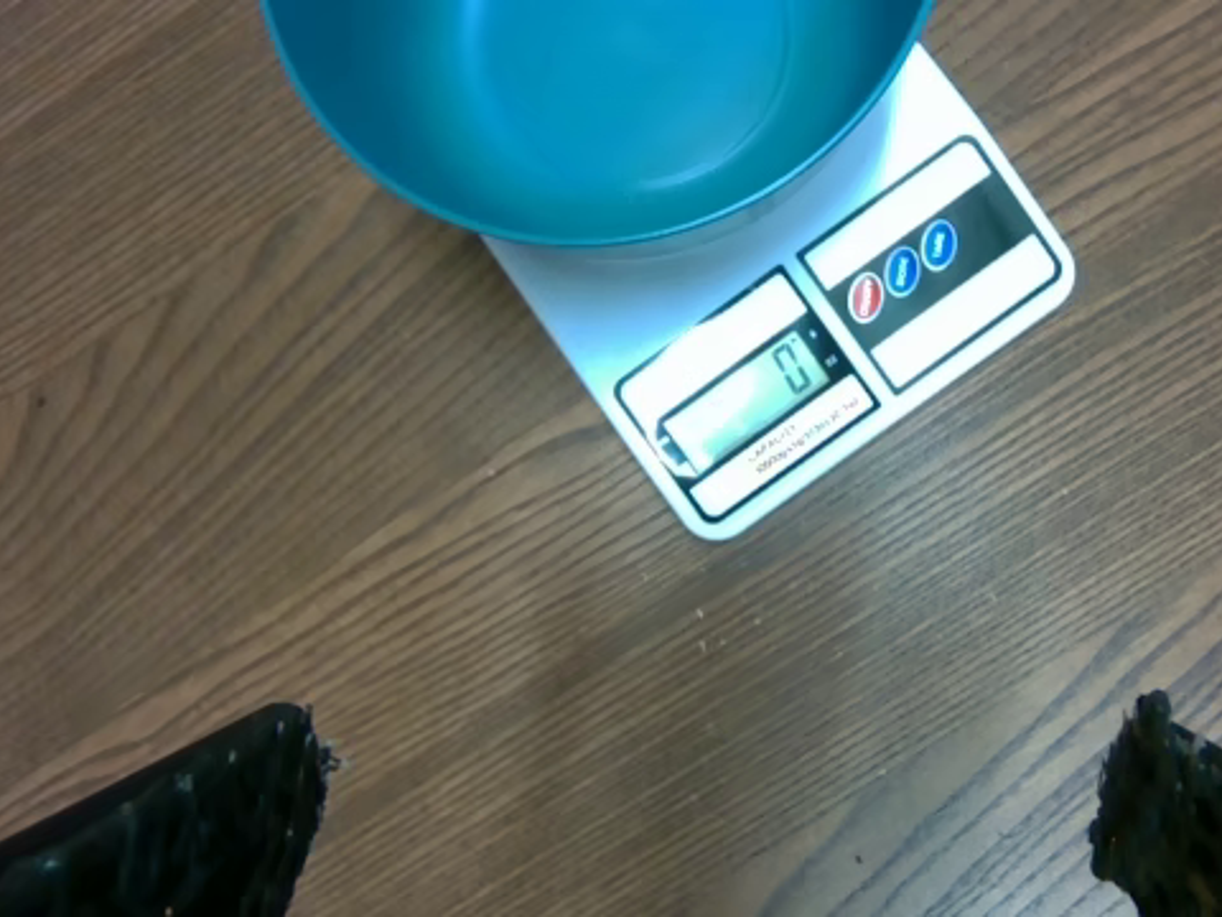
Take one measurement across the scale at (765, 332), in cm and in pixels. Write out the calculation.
Physical span ≈ 15.1 cm
Opposite edges: (597, 398), (983, 128)
Apparent span = √((983 - 597)² + (398 - 128)²) = 471 px
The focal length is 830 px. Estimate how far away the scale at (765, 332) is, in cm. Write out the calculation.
Depth = focal length × physical span / apparent span = 830 × 15.1 / 471 = 26.6 cm
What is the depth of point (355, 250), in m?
0.297
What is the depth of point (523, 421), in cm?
28.9
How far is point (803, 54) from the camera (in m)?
0.259
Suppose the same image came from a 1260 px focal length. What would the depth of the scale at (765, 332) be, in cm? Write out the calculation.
Depth = focal length × physical span / apparent span = 1260 × 15.1 / 471 = 40.4 cm
